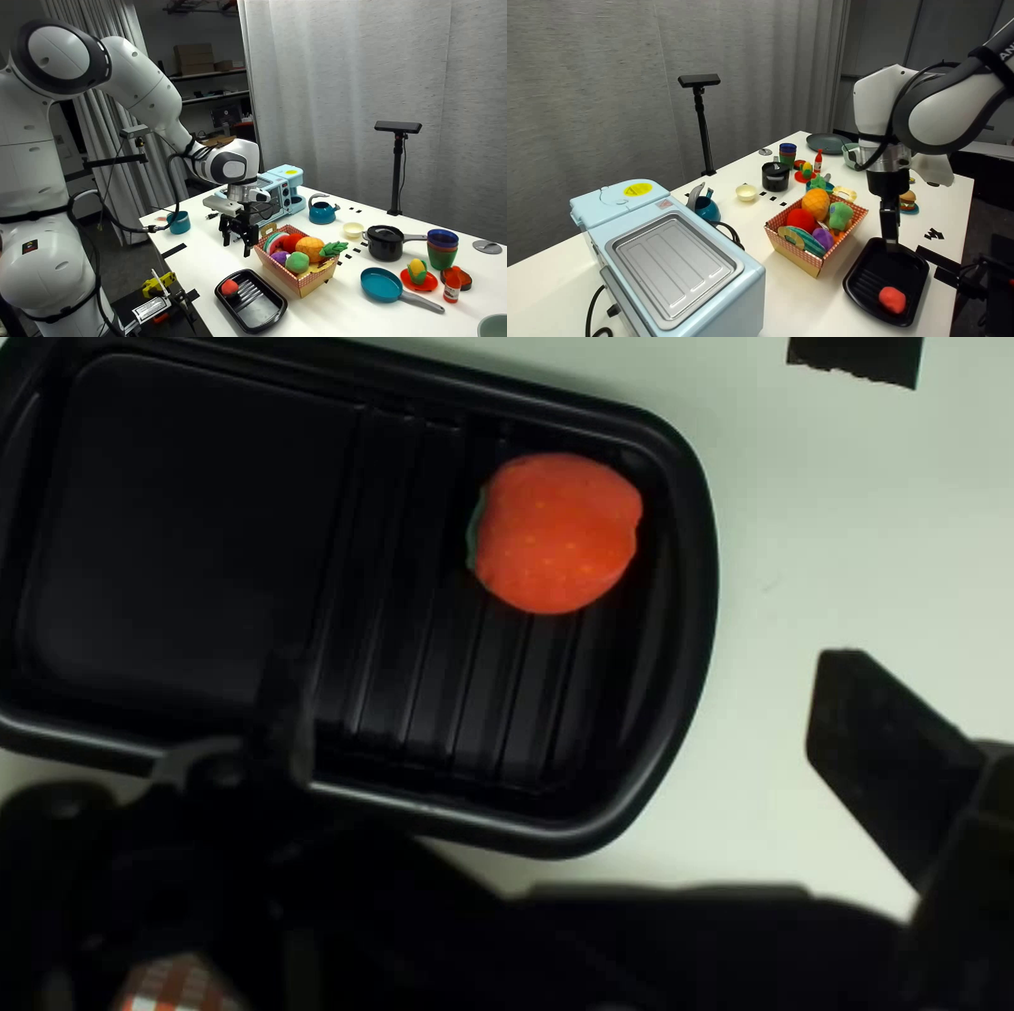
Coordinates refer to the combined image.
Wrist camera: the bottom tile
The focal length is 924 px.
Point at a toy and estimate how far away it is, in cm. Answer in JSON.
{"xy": [556, 533], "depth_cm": 27.7}
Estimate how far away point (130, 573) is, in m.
0.33
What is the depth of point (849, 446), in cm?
33.8
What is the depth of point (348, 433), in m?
0.33
